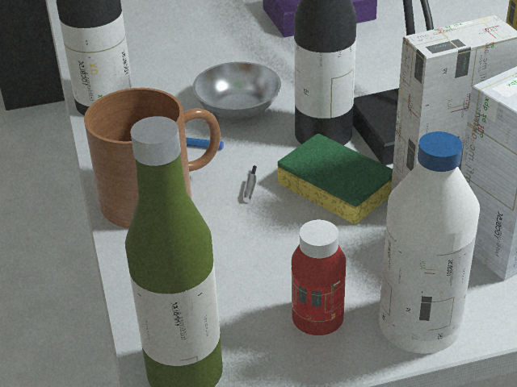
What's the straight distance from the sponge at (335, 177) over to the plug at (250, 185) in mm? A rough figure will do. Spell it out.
Eighty-four millimetres
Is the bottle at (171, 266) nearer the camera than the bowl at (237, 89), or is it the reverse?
The bottle
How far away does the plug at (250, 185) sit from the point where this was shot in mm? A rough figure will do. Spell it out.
Eight hundred eighty-two millimetres
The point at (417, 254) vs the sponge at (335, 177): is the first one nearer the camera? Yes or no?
Yes
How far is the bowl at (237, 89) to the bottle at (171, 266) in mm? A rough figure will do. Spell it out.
Four hundred forty-seven millimetres
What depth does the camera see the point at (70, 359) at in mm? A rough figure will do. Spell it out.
One thousand six hundred forty-one millimetres
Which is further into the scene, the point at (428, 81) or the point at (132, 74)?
The point at (132, 74)
